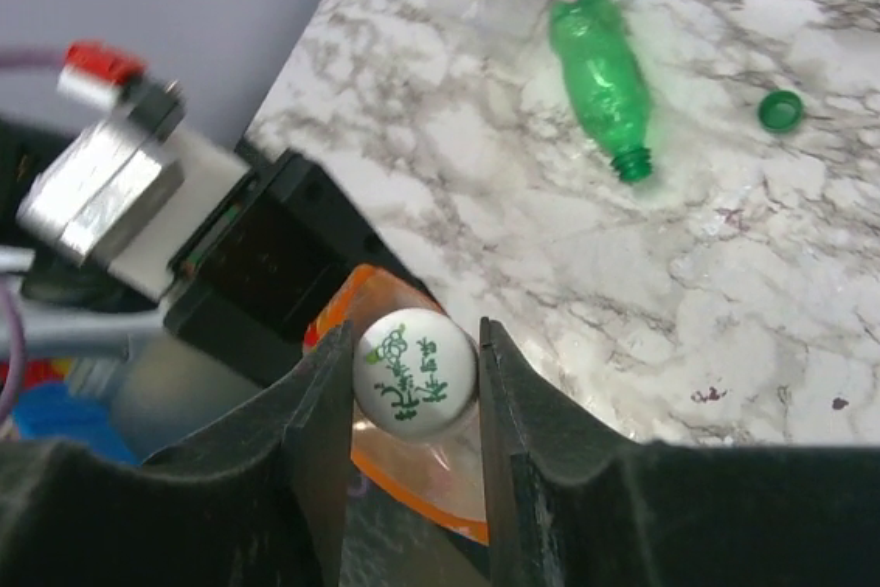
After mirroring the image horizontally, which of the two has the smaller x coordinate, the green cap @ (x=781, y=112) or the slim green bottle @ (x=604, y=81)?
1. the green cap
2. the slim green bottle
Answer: 1
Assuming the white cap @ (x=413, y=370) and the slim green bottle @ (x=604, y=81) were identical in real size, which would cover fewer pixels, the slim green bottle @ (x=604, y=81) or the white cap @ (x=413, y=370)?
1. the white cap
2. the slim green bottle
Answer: 2
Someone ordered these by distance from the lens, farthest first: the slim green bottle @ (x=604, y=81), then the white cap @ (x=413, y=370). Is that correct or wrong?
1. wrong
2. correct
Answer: 2
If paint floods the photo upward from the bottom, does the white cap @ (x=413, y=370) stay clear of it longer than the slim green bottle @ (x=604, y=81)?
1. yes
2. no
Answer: 2
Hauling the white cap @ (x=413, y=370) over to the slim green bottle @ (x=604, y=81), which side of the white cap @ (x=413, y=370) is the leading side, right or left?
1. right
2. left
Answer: 1
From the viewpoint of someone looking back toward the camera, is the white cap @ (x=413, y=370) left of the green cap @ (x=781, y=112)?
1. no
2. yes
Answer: 1
